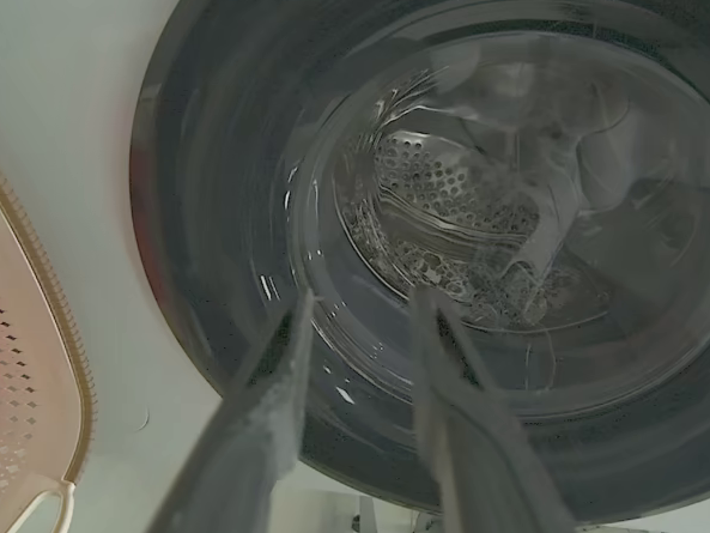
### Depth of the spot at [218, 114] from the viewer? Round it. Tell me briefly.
Close to 0.35 m.

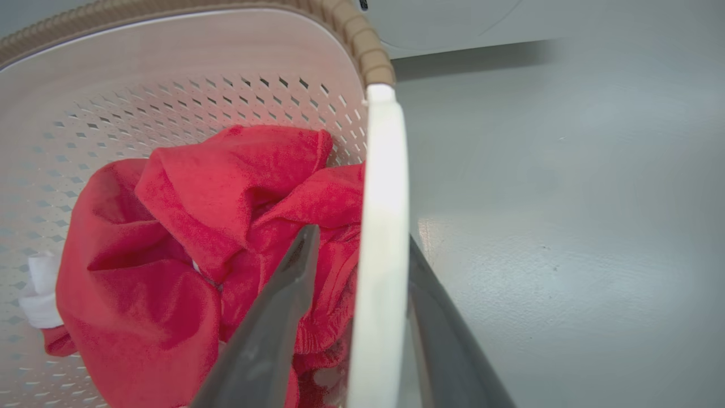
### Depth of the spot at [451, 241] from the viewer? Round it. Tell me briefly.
Close to 0.20 m.

